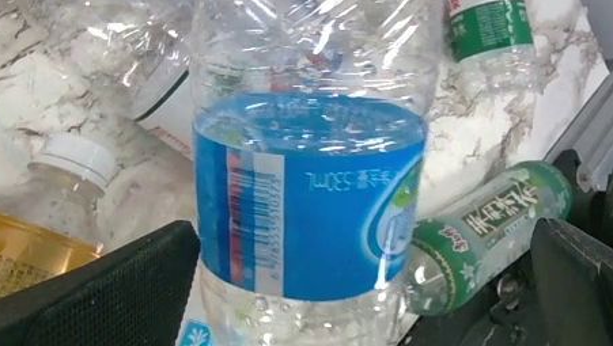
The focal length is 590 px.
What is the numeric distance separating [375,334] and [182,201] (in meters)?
0.20

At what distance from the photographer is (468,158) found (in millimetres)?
492

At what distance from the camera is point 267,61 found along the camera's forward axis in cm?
14.5

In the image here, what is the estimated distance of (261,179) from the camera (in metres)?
0.14

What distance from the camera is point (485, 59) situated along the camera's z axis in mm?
462

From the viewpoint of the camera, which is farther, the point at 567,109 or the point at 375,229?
the point at 567,109

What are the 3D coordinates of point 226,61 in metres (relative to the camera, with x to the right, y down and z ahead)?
(-0.019, -0.027, 0.148)

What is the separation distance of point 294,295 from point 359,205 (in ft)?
0.10

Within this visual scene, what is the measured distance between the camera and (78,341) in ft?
0.32

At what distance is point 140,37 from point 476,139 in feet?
0.96

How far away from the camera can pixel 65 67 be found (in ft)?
1.03

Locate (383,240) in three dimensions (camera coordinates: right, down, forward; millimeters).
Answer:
(20, 18, 152)

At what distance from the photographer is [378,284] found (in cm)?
15.6

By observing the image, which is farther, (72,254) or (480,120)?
(480,120)

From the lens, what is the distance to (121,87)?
0.33 m

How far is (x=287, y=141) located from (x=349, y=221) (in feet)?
0.08

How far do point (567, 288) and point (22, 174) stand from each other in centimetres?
25.9

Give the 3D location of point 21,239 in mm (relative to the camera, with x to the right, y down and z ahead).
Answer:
(-104, 24, 235)

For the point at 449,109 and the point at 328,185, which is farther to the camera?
the point at 449,109

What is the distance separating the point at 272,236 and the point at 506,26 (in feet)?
1.21

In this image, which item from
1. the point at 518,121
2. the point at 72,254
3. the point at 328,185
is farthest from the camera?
the point at 518,121

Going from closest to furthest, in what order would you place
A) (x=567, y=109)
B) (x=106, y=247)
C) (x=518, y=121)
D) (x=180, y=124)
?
(x=180, y=124), (x=106, y=247), (x=518, y=121), (x=567, y=109)

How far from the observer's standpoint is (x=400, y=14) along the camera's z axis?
14.3 cm
